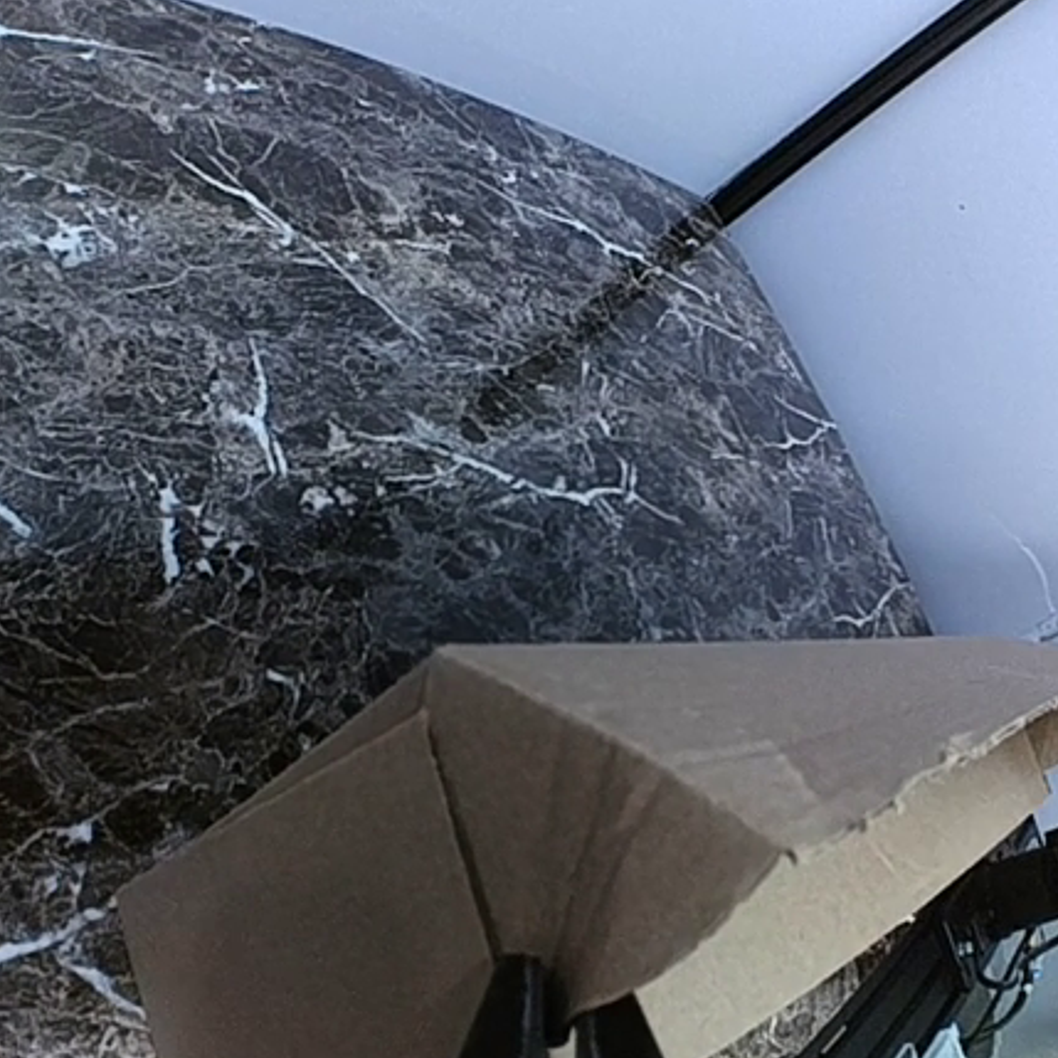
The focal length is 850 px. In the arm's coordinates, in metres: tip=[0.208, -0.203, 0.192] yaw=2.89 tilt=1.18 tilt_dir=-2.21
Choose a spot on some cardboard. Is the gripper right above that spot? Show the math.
Cardboard: at (731, 815)
Going straight down, the gripper lands at: (410, 1001)
Offset right in the picture ≈ -0.007 m, after correcting for the viewing angle (in raw pixels, the point is right of the landing spot)
Offset up in the picture ≈ 0.015 m
Picture right, in the arm's axes = (cos(yaw), sin(yaw)) = (cos(2.89), sin(2.89)) = (-0.969, 0.249)
Picture up, in the arm's axes = (-sin(yaw), cos(yaw)) = (-0.249, -0.969)
Move = offset right × picture right + offset up × picture up = -0.007 × (-0.969, 0.249) + 0.015 × (-0.249, -0.969) = (0.003, -0.016) m
Goal = tip + move = (0.208, -0.203) + (0.003, -0.016) = (0.211, -0.219) m
Distance to move = √(0.003² + (-0.016)²) = 0.016 m
Lined up (within 0.02 m)? 0.016 < 0.02, so yes
